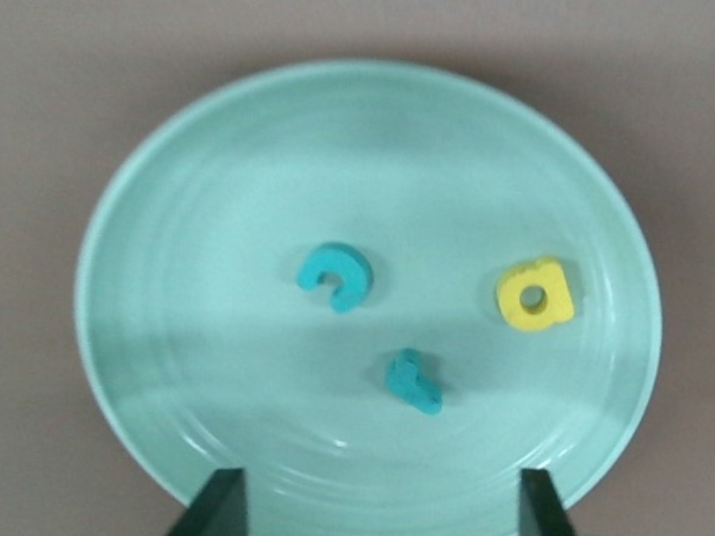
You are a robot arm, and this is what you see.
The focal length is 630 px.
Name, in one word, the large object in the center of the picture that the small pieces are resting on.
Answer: Plate
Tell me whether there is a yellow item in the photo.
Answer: Yes, there is a small yellow piece on the right side.
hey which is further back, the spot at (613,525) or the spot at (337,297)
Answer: The spot at (613,525)
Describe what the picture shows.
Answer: A pale green plate on a brownish-gray surface holds two small blue pieces and one yellow letter-like piece, with two dark gripper tips at the bottom edge.
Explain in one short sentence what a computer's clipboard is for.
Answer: It temporarily holds copied or cut data so you can paste it elsewhere.
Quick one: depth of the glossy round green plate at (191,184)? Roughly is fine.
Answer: 8 in
